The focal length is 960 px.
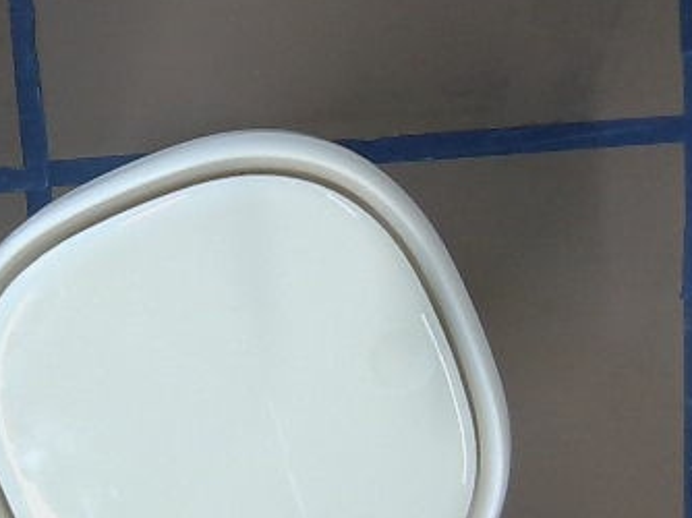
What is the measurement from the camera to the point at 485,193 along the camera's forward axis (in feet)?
1.17

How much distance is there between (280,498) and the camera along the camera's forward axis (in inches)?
9.29

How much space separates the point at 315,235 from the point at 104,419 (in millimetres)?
68

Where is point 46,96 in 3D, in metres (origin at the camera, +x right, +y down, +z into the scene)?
(-0.110, -0.060, 0.343)

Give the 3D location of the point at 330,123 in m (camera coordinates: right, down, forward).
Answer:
(-0.006, -0.049, 0.350)

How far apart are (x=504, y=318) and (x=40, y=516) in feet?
0.64

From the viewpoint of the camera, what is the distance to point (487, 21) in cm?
34.8

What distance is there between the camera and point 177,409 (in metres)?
0.23

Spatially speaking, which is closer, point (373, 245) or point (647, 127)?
point (373, 245)

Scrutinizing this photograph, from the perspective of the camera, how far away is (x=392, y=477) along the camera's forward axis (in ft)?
0.77

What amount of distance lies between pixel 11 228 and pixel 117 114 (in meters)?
0.06

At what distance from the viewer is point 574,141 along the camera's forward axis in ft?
1.17

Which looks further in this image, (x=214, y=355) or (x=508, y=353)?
(x=508, y=353)

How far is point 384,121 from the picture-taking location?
35.1cm

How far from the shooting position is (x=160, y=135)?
347 mm

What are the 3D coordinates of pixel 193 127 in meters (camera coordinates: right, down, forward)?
(-0.056, -0.048, 0.348)

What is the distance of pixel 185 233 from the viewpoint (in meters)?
0.22

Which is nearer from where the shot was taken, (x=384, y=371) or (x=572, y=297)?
(x=384, y=371)

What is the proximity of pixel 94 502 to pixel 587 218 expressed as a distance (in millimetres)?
211

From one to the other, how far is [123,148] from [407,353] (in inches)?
6.44

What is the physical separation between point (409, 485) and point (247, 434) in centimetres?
4.1
